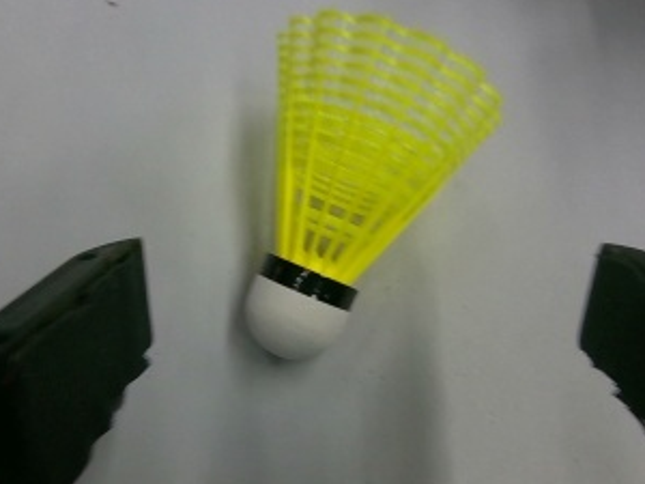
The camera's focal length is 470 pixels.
> Less than 9 inches between the lens and the shuttlecock at (355, 188)?
yes
> the camera and the point at (46, 356) more than 1 inch apart?
yes
> How far into the scene is the point at (261, 108), counting from the camera? (in inches) Number only.
6.3
> Depth of the point at (276, 399) from the viewer? (in inches) Number only.
5.0
> closer one? the point at (594, 166) / the point at (532, 457)
point at (532, 457)
> Estimate the camera's range to the point at (231, 377). (in inches) Number only.
5.1
> What depth would a depth sensor at the camera report for the point at (151, 22)? (in inches) Number only.
6.6
> Estimate the distance that separates the shuttlecock at (355, 188) and the point at (261, 108). (in inches) Number only.
2.4
